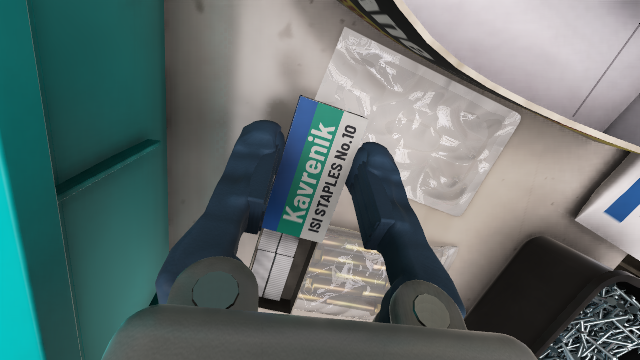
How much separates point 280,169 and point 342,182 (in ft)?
0.084

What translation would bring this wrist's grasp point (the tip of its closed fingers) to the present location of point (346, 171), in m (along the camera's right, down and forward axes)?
(0.012, 0.007, -0.003)

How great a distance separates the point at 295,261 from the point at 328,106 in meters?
0.077

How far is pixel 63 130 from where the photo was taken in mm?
80

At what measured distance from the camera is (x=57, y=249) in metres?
0.067

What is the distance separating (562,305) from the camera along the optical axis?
16.7 centimetres

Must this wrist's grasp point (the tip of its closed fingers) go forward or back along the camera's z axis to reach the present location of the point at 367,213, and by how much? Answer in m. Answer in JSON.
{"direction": "back", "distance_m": 0.020}

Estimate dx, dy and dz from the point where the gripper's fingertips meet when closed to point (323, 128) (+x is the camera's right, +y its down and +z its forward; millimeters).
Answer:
(3, -10, -9)

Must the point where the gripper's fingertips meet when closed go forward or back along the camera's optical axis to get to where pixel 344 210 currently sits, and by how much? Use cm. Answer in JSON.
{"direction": "forward", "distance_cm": 6.7}

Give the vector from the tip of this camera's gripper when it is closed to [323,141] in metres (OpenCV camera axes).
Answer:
(0.003, -0.005, -0.007)

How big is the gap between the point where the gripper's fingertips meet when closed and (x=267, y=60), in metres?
0.067

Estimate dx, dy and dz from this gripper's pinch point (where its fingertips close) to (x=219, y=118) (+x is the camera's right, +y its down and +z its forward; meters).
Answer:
(-0.054, -0.024, 0.040)

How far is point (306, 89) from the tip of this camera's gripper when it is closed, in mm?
56

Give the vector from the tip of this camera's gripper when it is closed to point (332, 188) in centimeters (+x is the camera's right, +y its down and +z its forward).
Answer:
(0.7, 1.4, -0.1)

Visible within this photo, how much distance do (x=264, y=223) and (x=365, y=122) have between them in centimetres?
5.8

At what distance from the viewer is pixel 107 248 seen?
0.110 m

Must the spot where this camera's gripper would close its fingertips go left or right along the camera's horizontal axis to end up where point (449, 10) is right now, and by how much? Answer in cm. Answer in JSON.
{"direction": "right", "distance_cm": 6.9}

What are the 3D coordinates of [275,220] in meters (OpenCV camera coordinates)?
(-0.019, 0.017, 0.124)

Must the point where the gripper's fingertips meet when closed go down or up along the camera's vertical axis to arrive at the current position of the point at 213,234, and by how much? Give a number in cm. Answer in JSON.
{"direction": "down", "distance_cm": 2.4}

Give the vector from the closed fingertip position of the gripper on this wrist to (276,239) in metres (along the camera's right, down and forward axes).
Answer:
(-0.018, 0.037, 0.012)
